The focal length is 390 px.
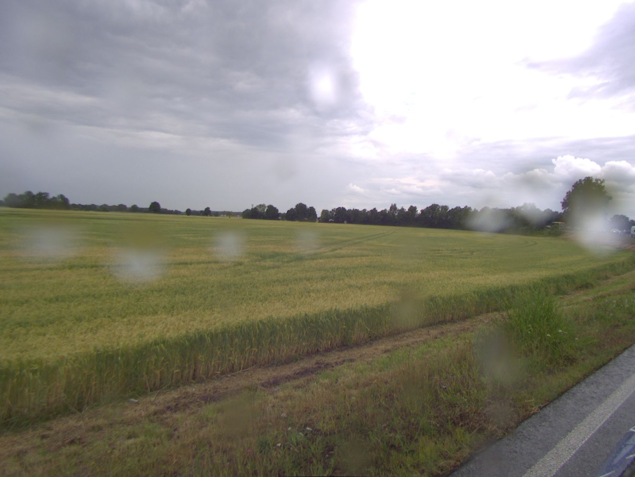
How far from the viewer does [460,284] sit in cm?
1273

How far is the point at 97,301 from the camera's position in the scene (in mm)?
9062

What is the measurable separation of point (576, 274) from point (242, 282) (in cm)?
1434

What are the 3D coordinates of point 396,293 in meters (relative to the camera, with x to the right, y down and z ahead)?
(2.21, 1.46, 10.91)

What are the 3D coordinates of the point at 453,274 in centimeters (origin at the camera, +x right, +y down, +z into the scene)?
(583, 148, 1675)

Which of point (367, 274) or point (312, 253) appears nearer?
point (367, 274)

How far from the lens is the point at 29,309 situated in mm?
7989

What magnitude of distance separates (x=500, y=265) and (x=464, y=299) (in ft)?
41.8

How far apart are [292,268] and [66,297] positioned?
940cm

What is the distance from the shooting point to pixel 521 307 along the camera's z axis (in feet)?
39.3

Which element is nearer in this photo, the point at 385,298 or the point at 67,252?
the point at 385,298

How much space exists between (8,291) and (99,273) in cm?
403

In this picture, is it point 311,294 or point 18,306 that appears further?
point 311,294

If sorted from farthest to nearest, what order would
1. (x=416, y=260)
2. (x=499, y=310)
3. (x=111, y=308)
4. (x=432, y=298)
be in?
(x=416, y=260), (x=499, y=310), (x=432, y=298), (x=111, y=308)

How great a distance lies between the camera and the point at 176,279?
1248cm

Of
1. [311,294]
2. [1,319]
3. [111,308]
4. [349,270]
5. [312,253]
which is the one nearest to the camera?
[1,319]

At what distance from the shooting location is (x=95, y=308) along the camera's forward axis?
26.9 ft

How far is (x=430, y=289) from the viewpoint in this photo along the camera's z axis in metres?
11.5

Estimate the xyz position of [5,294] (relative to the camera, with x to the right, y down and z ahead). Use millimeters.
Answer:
(-7414, 1279, 9569)

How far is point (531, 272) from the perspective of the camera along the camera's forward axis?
57.7 feet

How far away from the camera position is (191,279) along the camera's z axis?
1287 cm

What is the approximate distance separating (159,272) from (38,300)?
575 cm

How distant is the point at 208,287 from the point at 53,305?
154 inches
